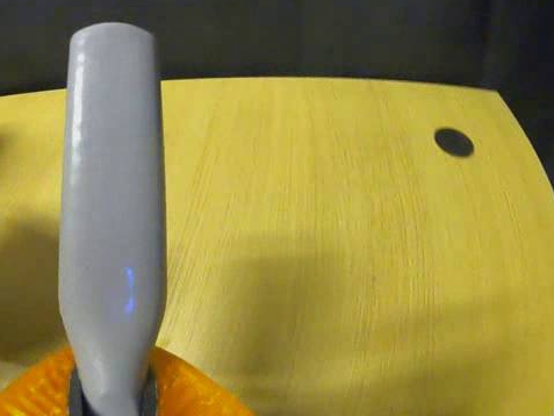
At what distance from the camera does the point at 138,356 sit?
88 millimetres

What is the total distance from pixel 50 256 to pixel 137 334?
285 millimetres

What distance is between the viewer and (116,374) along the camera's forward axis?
84 millimetres

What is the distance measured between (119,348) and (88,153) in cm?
5.8

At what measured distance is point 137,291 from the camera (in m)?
0.090

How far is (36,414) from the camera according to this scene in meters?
0.068

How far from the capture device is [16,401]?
0.071 metres

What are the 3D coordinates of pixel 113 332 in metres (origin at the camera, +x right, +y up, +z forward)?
(-0.039, -0.036, 0.085)

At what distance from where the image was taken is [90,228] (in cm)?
8.6

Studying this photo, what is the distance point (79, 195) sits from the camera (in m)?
0.087

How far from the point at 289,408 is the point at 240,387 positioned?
4.1 centimetres

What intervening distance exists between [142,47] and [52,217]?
0.313 m

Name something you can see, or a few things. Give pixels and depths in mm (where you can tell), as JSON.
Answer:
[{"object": "yellow desktop", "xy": [355, 253]}, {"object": "broom", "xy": [110, 195], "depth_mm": 90}]

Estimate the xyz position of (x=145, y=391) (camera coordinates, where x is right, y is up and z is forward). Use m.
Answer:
(-0.031, -0.057, 0.089)

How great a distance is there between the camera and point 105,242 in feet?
0.287
